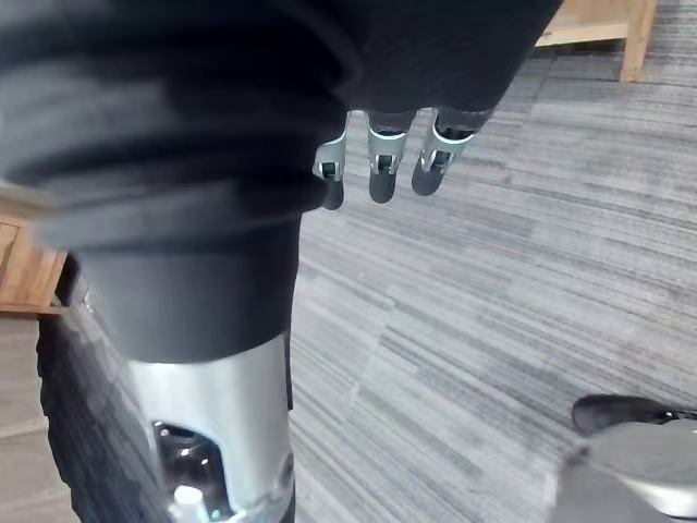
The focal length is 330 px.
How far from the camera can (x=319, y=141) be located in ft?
0.214

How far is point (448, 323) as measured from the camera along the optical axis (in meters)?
0.614

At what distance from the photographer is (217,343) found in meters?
0.061

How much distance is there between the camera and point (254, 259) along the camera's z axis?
0.062 m

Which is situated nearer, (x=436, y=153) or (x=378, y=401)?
(x=436, y=153)

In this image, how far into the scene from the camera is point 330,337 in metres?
0.751

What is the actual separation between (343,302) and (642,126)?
1.959 feet

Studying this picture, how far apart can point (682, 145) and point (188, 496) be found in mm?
716

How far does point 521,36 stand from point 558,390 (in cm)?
58.6

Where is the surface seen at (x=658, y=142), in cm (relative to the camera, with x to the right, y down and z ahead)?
(48.5, -20.0, 49.2)

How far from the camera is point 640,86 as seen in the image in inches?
20.07

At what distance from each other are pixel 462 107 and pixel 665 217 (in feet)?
1.928

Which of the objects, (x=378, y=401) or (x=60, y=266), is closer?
(x=378, y=401)

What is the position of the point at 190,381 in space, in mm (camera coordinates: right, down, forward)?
(-27, 20, 60)

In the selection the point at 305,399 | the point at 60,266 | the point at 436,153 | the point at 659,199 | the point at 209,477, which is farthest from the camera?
the point at 60,266

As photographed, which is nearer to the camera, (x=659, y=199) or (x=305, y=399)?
(x=659, y=199)

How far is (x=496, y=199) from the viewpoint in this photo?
60.1 cm

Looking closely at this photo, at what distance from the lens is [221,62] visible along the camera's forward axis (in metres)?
0.047

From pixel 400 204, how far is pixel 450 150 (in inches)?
22.91

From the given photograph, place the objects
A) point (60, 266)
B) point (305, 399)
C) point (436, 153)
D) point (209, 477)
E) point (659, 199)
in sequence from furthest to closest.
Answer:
point (60, 266), point (305, 399), point (659, 199), point (436, 153), point (209, 477)

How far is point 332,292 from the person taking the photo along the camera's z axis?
2.516ft

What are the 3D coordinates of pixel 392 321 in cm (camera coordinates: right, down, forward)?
(10.9, 9.9, 67.4)

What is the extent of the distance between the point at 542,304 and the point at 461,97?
0.553 metres
